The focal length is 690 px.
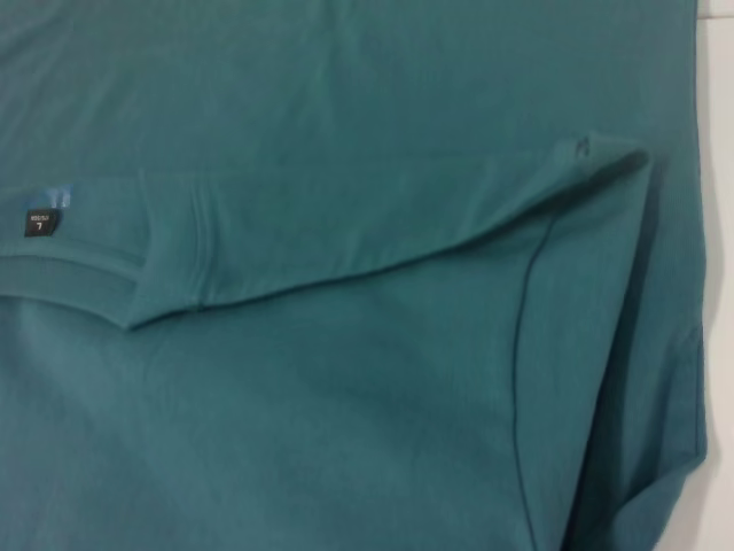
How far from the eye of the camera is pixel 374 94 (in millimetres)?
329

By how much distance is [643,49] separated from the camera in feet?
0.975

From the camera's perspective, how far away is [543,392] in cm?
23.9

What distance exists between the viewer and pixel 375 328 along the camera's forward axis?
0.269 m

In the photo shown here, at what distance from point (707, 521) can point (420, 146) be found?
0.180 m

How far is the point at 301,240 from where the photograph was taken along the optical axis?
0.298 meters

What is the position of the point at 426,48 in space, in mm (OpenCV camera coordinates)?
(25, -110, 335)

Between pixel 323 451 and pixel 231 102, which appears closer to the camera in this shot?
pixel 323 451

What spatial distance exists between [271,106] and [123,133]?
0.273ft

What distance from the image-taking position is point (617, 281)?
0.808 ft

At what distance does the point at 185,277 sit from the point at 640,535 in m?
0.201

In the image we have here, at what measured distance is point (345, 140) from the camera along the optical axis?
0.319 meters

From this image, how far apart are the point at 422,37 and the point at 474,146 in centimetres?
7.8

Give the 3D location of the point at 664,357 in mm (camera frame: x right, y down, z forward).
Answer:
(96, 26, 231)

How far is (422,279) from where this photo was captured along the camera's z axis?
0.273 meters

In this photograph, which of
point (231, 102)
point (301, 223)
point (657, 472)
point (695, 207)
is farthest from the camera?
point (231, 102)

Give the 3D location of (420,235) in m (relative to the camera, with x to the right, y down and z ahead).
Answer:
(0.019, -0.017, 0.281)

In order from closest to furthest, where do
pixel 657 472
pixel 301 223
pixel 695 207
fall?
pixel 657 472 < pixel 695 207 < pixel 301 223

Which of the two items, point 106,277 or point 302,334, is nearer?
point 302,334

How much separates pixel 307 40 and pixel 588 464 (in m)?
0.251

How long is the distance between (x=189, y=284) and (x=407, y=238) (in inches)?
3.80

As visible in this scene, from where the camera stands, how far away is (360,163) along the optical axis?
1.013 feet

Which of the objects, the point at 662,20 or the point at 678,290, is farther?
the point at 662,20
